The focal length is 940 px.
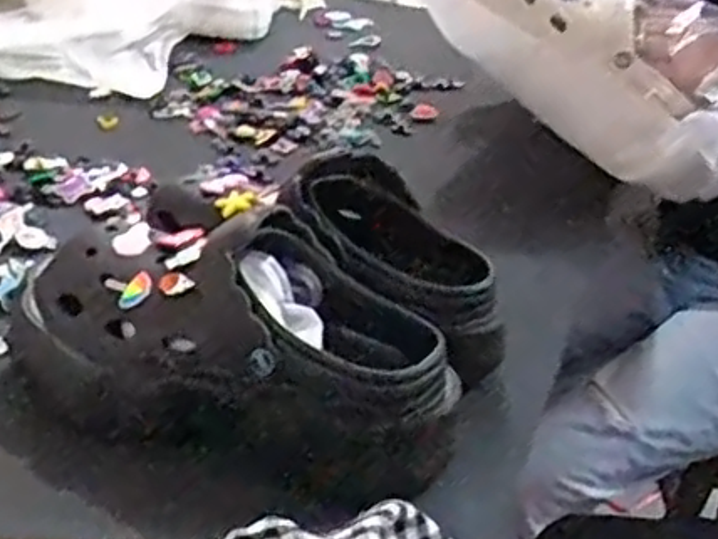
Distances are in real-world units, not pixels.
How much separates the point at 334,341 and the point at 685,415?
0.58 meters

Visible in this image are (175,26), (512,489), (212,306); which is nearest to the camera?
(212,306)

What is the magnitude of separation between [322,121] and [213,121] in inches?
4.43

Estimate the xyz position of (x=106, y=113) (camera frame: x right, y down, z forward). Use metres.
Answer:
(-0.258, -0.159, 0.962)

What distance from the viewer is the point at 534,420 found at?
96.6 cm

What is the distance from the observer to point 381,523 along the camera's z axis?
37.3 cm

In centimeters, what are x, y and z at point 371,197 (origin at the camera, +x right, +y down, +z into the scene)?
(0.9, -4.9, 63.9)

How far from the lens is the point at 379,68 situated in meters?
1.13

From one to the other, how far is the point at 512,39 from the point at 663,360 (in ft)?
1.27

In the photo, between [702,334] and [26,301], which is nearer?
[26,301]

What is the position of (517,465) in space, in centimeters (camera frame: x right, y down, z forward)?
(16.4, 20.3, 97.6)

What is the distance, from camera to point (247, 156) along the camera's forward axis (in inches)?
35.41

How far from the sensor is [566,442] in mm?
980

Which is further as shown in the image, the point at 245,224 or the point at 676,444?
the point at 676,444

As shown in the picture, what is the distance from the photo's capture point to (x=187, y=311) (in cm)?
51.8

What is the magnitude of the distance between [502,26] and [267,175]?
0.26 metres

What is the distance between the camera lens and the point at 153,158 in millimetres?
884

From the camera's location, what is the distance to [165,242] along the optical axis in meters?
0.56

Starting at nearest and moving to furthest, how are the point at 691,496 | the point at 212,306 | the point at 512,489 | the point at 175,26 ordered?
the point at 212,306, the point at 512,489, the point at 175,26, the point at 691,496

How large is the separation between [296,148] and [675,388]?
47.7 cm

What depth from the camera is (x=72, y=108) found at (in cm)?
96.8

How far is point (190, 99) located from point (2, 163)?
231 mm
